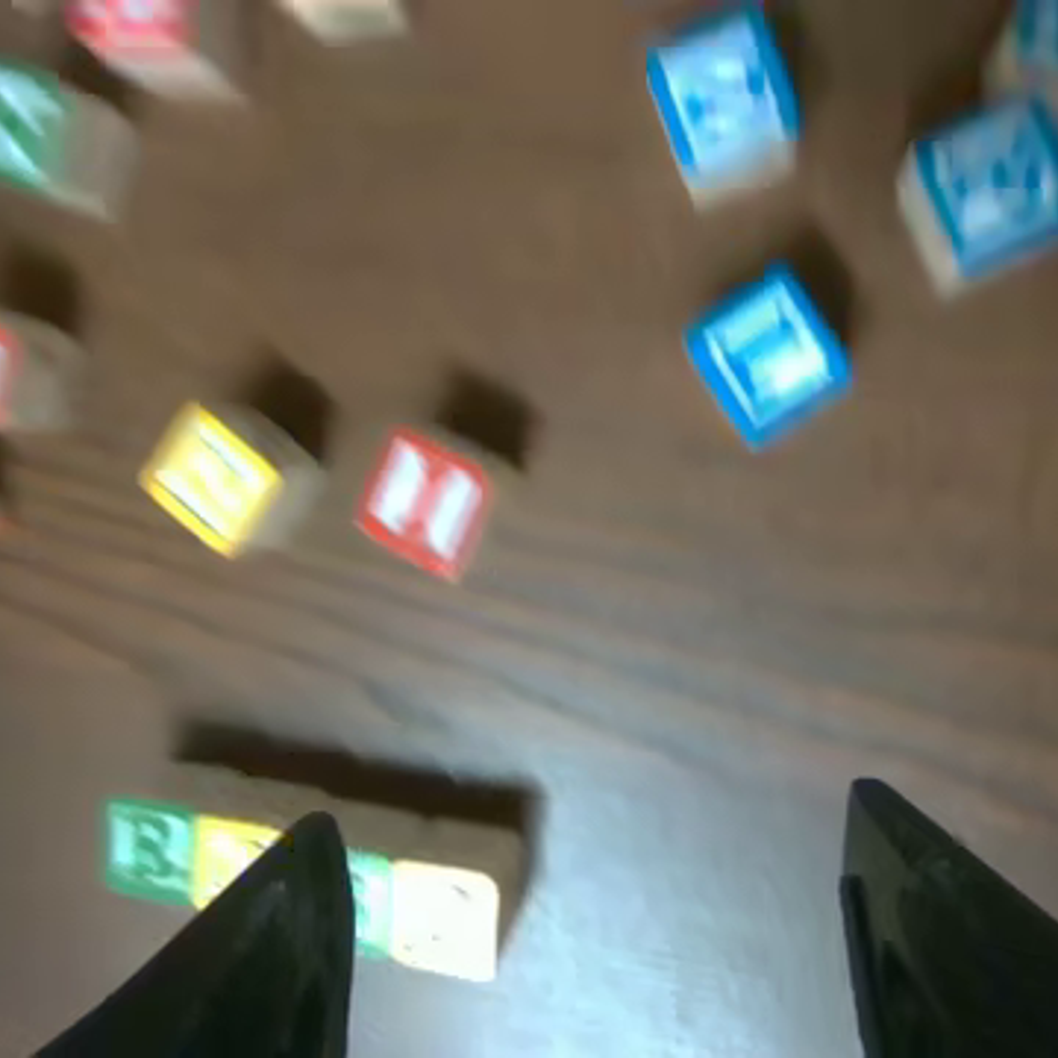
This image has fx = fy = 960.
Width of the similar blue cube at (762, 342) please. (in cm) Answer in JSON. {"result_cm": 3.0}
What's the camera's distance to the similar blue cube at (762, 342)? (in cm) Answer in JSON. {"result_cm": 23.0}
